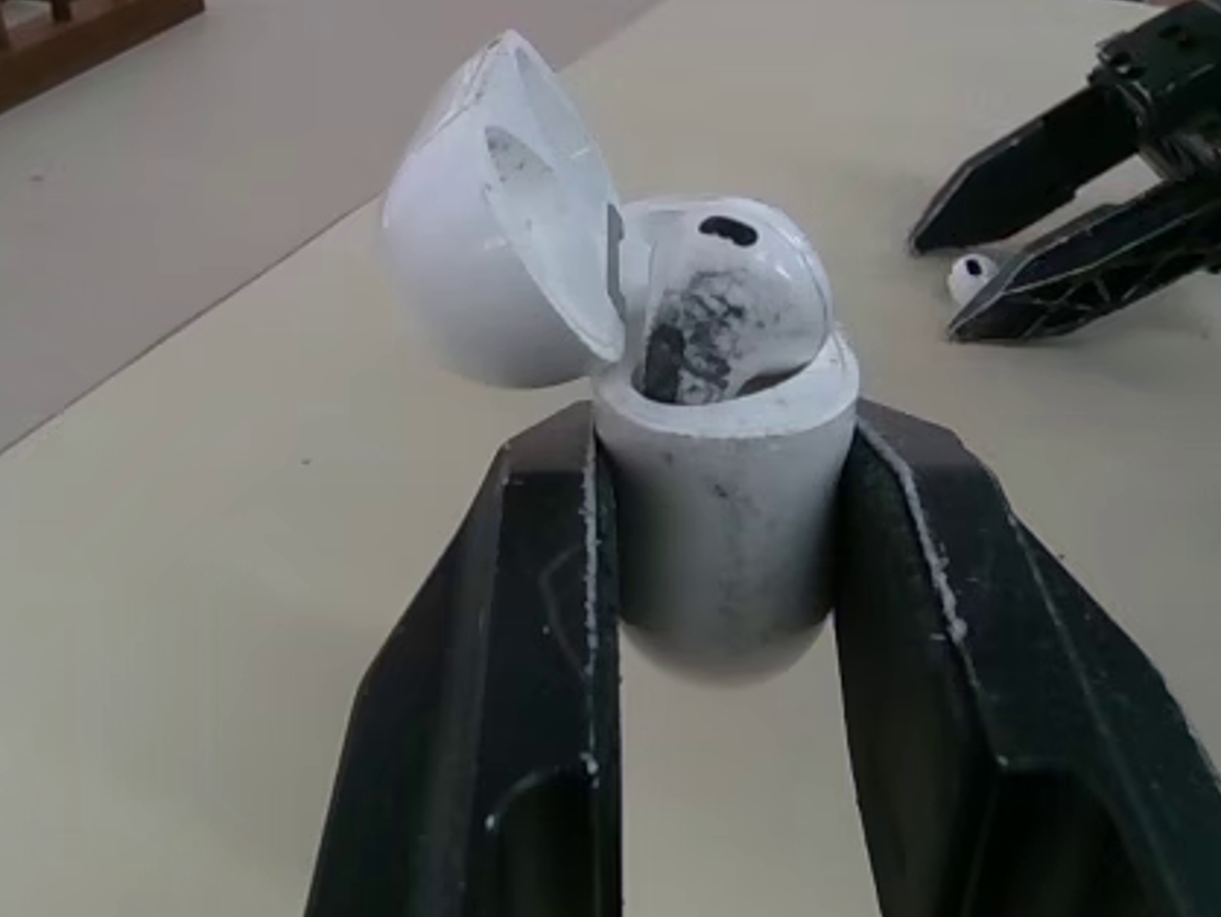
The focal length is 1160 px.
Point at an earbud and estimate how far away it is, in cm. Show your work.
Pixel: (737, 302)
Edges: (644, 302), (828, 302)
Span in the image = 828 - 644 = 184 px
Actual span ≈ 1.4 cm
Distance = focal length · actual span / span in the image = 1160 · 1.4 / 184 = 8.8 cm
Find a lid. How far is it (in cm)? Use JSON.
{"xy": [503, 223], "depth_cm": 7.8}
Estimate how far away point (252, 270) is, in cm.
32.7
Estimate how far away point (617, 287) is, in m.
0.09
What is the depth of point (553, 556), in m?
0.07
